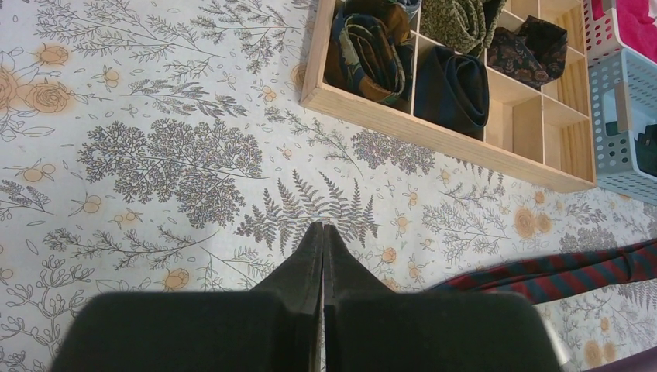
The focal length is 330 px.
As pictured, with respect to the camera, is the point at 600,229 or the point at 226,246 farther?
the point at 600,229

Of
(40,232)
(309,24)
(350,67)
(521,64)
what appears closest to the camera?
(40,232)

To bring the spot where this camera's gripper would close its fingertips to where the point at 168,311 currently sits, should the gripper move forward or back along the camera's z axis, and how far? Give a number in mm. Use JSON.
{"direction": "back", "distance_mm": 117}

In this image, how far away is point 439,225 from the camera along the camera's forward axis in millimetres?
415

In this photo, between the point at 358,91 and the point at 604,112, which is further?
the point at 604,112

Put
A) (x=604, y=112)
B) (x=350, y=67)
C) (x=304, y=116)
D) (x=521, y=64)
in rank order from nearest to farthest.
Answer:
1. (x=350, y=67)
2. (x=304, y=116)
3. (x=521, y=64)
4. (x=604, y=112)

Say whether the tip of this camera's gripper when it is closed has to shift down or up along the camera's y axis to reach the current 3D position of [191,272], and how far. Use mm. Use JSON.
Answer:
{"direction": "down", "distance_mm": 55}

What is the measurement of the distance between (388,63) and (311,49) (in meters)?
0.093

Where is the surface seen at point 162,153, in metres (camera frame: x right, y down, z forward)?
(-0.153, -0.033, 0.303)

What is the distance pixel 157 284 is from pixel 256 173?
13.3 centimetres

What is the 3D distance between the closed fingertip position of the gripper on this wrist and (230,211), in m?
0.192

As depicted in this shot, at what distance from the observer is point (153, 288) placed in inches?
11.05

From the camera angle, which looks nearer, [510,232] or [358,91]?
[358,91]

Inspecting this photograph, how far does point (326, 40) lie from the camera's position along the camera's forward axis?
1.103 ft

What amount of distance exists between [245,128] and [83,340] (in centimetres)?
32.3

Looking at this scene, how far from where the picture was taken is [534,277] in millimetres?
452

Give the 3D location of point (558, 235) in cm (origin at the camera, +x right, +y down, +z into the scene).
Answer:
(34.8, 7.0, 50.2)

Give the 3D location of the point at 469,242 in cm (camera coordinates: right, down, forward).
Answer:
(18.0, 6.8, 42.9)

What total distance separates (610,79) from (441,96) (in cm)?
35.1

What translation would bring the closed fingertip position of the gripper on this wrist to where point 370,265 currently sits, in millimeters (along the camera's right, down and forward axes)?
(47, 65, 217)

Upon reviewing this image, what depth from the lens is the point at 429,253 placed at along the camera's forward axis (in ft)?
1.314

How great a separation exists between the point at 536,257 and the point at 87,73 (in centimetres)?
57.8

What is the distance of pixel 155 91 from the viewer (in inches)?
12.22

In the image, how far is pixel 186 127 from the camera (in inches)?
12.42

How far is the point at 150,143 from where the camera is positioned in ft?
0.986

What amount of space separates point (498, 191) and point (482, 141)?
10.4 cm

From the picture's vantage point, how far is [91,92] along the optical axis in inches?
11.37
